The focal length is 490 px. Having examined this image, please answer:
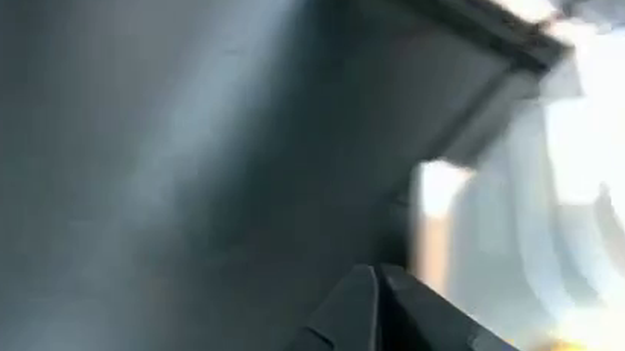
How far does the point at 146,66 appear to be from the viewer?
1.101ft

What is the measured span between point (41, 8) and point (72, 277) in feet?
0.62

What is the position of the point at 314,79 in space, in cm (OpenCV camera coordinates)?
(0.2, -7.3, 38.9)

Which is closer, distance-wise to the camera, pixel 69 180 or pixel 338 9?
pixel 69 180

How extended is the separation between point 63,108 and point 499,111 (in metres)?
0.36

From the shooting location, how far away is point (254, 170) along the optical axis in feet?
1.04

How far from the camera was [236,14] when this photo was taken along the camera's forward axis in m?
0.40

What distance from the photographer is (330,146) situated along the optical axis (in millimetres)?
354

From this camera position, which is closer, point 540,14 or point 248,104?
point 248,104

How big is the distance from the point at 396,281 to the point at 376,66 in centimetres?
35.6

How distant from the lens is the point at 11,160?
0.27 meters

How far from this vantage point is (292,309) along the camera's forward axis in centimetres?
27.0

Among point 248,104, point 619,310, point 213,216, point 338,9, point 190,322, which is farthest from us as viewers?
point 338,9

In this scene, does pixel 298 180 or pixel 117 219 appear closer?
pixel 117 219

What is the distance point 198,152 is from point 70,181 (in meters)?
0.07

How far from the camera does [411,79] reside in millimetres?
437

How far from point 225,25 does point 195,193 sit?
0.516 ft

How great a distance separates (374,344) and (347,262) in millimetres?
232

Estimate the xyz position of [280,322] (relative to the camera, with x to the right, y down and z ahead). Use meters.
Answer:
(-0.017, 0.079, 0.264)

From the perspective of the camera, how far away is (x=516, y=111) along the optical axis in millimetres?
472

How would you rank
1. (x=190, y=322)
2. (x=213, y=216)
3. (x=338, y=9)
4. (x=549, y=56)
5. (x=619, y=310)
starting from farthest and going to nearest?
1. (x=549, y=56)
2. (x=338, y=9)
3. (x=213, y=216)
4. (x=190, y=322)
5. (x=619, y=310)

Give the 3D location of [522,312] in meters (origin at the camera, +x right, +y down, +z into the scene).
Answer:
(0.089, 0.058, 0.202)

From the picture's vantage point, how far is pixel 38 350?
0.712 ft
